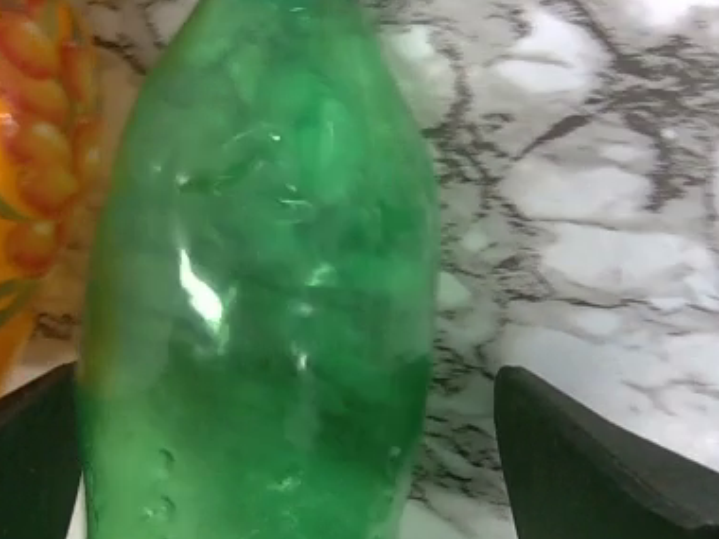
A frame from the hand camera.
Q: Determine the additional camera distance of the spot at pixel column 508, row 50 over the spot at pixel column 260, row 420. Round it.
A: Around 3 cm.
Q: Estimate the distance from the camera to the spot at pixel column 564, row 101. Round it.
A: Around 14 cm.
Q: In three-dimensional space, how far apart are the spot at pixel column 521, row 260 and the spot at pixel column 651, row 101? Round it.
A: Around 4 cm.
Q: If I drew a straight line from the spot at pixel column 479, row 69 to the spot at pixel column 426, row 435, how long would it be? Round it.
A: Around 8 cm.
Q: How far away from the viewer does the spot at pixel column 521, row 260 sit? Round it.
A: Around 15 cm.
Q: Looking at this photo, what's the depth of the spot at pixel column 651, row 101? Round it.
A: Around 14 cm.
Q: Give me the depth of the spot at pixel column 479, row 69. Round it.
A: Around 14 cm.
